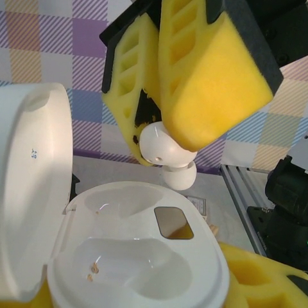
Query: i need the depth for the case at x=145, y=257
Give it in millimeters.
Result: 57 millimeters
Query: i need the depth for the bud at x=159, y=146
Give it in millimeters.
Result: 82 millimeters
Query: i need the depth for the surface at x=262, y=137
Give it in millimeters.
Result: 710 millimeters
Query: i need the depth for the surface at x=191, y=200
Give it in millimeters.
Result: 514 millimeters
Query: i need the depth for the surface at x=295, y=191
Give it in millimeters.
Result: 377 millimeters
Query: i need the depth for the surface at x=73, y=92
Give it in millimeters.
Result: 686 millimeters
